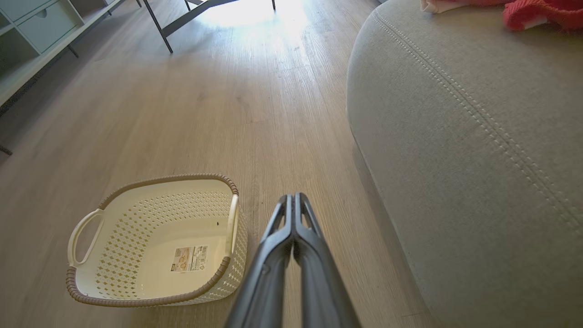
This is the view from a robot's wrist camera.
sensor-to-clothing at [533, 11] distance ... 7.9 inches.
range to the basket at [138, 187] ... 18.6 inches.
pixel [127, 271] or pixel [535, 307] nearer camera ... Pixel [535, 307].
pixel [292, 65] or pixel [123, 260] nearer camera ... Pixel [123, 260].
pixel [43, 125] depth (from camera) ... 39.7 inches.
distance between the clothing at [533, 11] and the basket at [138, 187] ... 25.4 inches.
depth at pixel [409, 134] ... 11.1 inches.
